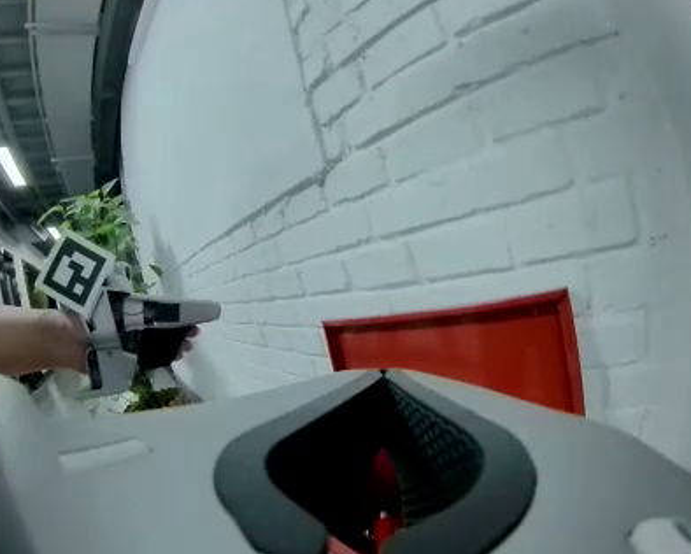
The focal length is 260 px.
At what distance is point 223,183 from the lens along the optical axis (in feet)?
1.98

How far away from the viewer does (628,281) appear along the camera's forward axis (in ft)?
0.53

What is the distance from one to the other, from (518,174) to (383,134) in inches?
6.49

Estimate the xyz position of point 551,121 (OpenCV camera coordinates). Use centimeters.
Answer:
(18.0, -13.5, 16.7)

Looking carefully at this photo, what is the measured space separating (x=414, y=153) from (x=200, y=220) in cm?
72.9

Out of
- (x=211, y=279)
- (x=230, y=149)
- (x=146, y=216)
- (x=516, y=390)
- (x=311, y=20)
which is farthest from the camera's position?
(x=146, y=216)

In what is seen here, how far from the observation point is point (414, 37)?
8.63 inches

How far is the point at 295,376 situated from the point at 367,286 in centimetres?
36.1

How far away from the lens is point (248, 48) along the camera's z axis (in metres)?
0.41

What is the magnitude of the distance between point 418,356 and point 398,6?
17.70 inches

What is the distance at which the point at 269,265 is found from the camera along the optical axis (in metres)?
0.55

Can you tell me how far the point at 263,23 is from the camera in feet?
1.21

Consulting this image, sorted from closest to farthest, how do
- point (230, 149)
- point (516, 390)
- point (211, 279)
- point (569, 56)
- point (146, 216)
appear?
point (569, 56) < point (516, 390) < point (230, 149) < point (211, 279) < point (146, 216)

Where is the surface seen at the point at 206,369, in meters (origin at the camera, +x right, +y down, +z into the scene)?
(-0.729, 0.487, 1.320)

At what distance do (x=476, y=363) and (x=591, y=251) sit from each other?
17.8 centimetres

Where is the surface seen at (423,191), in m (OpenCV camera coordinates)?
(0.087, -0.095, 0.277)

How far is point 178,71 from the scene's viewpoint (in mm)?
712

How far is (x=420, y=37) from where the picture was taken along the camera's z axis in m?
0.21

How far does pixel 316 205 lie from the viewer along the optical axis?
40.1cm

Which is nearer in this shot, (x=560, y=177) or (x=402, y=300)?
(x=560, y=177)

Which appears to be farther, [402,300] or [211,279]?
[211,279]

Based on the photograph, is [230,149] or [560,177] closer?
[560,177]

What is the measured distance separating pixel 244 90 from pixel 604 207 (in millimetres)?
618
